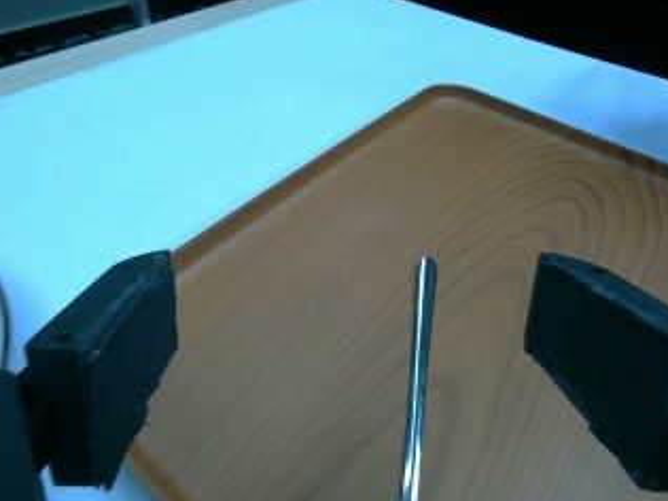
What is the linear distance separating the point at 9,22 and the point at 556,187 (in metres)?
1.690

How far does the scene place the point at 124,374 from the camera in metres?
0.071

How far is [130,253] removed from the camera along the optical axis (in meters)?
0.244

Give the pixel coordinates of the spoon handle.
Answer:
(414, 376)

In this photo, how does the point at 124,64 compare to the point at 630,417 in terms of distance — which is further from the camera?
the point at 124,64

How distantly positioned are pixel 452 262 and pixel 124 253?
0.595 ft

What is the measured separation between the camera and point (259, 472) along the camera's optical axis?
0.170 metres

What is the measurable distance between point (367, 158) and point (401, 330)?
14.7 centimetres

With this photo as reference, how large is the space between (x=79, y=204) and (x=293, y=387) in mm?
175

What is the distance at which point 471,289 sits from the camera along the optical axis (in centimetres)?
24.7

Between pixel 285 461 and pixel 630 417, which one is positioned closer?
pixel 630 417

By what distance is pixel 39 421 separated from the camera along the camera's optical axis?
5.9 centimetres

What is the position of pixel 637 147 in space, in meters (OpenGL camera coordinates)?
(0.247, 0.084, -0.385)

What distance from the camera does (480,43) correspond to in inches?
20.25

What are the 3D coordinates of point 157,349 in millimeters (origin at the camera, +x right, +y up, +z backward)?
(-33, -19, -85)

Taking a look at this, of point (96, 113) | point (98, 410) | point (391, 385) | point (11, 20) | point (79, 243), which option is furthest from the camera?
point (11, 20)

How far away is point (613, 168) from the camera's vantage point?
35.0 cm

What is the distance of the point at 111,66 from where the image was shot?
39.0cm
